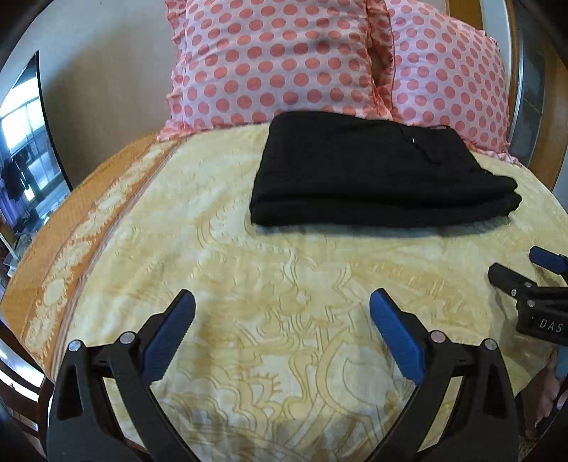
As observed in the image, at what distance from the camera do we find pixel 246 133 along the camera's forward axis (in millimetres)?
350

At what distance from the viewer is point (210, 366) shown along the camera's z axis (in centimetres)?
9.9

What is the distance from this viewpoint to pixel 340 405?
8.1 cm

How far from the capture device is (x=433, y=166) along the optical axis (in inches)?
7.89

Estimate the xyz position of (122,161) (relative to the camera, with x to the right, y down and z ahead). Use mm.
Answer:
(-342, -148, 349)

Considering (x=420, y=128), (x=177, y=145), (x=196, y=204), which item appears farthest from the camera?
(x=177, y=145)

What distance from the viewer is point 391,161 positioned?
8.14 inches

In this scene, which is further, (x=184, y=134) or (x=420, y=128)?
(x=184, y=134)

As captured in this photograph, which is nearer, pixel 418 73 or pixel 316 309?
pixel 316 309

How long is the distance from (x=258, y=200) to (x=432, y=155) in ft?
0.749

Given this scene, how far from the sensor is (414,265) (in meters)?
0.137

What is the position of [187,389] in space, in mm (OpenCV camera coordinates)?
(-53, 86, 88)

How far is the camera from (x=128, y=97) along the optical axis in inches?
16.83

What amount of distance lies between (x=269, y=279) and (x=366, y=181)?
0.104m

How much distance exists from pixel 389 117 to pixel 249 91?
0.279 m

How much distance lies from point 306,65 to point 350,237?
0.358m

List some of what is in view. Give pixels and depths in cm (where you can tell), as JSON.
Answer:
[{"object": "beige wall", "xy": [103, 70]}, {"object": "small silvery button", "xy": [413, 141], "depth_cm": 24.6}]

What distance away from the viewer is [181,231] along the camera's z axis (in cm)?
17.7
